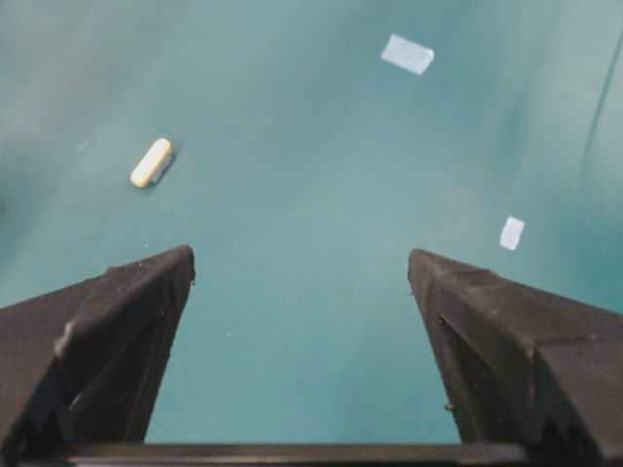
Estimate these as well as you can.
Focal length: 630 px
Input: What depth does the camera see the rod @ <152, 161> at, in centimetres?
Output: I'd estimate 29.1 cm.
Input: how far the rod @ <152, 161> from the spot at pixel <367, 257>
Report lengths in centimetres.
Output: It comes to 11.3 cm.
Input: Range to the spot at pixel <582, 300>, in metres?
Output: 0.341 m or so.
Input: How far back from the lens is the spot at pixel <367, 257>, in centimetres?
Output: Roughly 31.5 cm.
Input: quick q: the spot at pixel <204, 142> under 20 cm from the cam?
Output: no
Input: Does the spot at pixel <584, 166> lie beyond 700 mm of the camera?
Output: no
